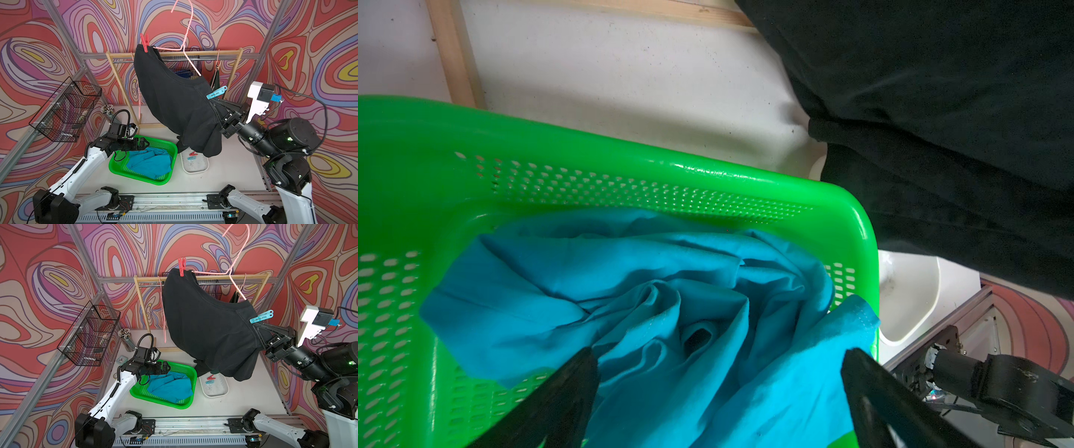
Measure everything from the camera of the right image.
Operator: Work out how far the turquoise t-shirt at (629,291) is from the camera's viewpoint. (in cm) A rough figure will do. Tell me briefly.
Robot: Maybe 17 centimeters.
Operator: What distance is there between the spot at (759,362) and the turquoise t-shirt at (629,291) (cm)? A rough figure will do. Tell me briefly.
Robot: roughly 11 centimeters
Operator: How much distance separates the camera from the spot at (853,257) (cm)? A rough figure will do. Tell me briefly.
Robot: Close to 24 centimeters.
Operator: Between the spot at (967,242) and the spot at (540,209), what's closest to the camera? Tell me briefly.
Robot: The spot at (540,209) is closest.
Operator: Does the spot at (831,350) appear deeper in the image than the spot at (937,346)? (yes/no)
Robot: No
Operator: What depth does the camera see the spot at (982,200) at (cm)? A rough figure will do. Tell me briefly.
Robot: Looks like 20 centimeters.
